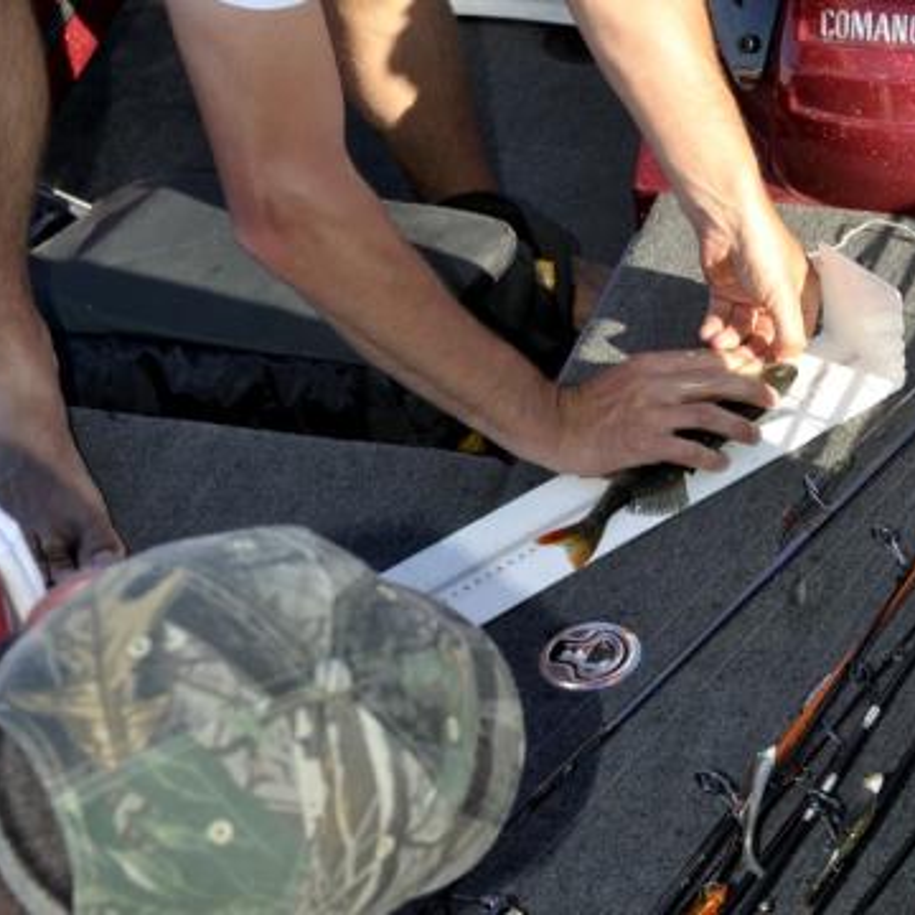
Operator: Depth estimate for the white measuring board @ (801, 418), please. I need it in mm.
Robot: 2076 millimeters
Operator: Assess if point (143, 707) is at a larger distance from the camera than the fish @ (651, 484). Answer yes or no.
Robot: no
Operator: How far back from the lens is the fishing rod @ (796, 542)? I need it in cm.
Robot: 195.5 centimeters
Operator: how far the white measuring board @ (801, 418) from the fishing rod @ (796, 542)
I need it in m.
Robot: 0.157 meters
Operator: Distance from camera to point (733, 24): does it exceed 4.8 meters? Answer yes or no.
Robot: no
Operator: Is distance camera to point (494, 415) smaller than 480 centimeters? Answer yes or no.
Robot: yes
